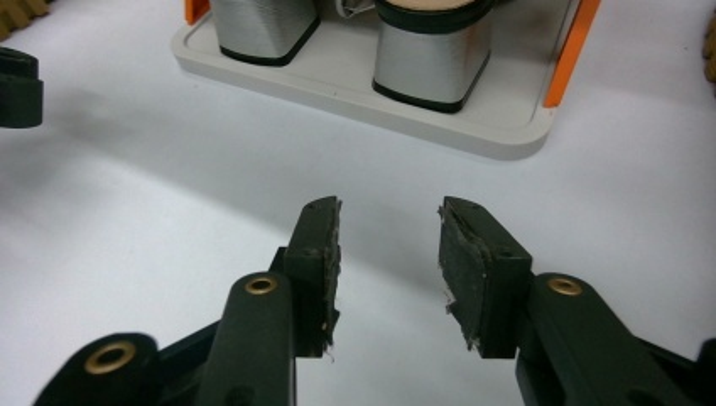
Give me the depth of the spot at pixel (x=43, y=175). (Unit: cm) Return JSON.
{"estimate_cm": 20.6}
The spot at pixel (x=431, y=349) closer than 20 cm to the lens? Return JSON.
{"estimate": true}
How far from the spot at pixel (x=43, y=175) is the spot at pixel (x=85, y=70), in cm? Return JSON.
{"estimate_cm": 9.2}
What distance separates the spot at pixel (x=292, y=180) from the camera, in cm? Return JSON.
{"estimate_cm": 18.5}
Tell me the distance between the camera and the spot at pixel (x=85, y=70). (Unit: cm) Return JSON.
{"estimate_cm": 25.4}
What depth does the camera see the spot at pixel (x=409, y=261) at, in cm? Return JSON.
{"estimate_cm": 15.7}
Let me know the depth of the spot at pixel (x=443, y=183). (Unit: cm) Return JSON.
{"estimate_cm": 17.5}
Camera-to-spot at pixel (x=389, y=161) range, in cm? Return JSON.
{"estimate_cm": 18.5}
